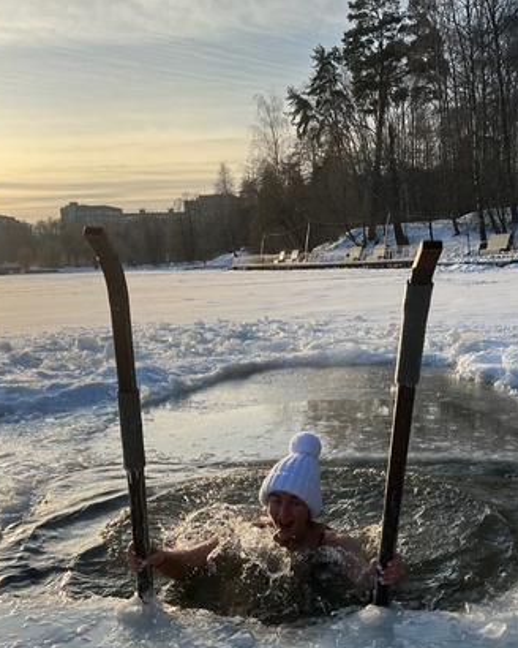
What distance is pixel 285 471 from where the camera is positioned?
3549 mm

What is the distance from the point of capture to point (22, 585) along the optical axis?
3.33m

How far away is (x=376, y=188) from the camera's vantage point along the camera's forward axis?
4221 centimetres

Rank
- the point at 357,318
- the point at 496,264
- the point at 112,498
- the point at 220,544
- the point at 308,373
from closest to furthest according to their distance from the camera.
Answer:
the point at 220,544 → the point at 112,498 → the point at 308,373 → the point at 357,318 → the point at 496,264

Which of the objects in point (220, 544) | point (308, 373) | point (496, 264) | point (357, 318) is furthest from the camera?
point (496, 264)

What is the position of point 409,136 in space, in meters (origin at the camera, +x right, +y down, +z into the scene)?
(8.45, -10.43, 42.15)

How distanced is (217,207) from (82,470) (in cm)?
7610

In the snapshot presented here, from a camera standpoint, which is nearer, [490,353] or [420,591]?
[420,591]

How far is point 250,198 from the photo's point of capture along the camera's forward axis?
2313 inches

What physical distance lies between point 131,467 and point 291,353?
6.98 meters

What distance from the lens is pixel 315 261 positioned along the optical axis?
42.3 m

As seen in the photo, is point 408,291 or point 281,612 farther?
point 281,612

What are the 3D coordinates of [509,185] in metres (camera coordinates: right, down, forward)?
(11.93, -6.57, 35.50)

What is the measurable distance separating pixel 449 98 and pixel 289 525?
35470mm

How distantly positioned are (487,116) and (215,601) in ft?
111

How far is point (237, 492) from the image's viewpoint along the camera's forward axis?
4701 mm

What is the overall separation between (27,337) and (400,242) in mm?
31050

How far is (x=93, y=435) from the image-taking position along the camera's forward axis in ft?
20.1

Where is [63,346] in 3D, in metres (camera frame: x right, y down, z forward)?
(-2.55, 0.31, 10.02)

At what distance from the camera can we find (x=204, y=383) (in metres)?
8.39

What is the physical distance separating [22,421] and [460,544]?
4240 mm

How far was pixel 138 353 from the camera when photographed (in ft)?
32.6

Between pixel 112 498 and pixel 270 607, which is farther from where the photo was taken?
pixel 112 498
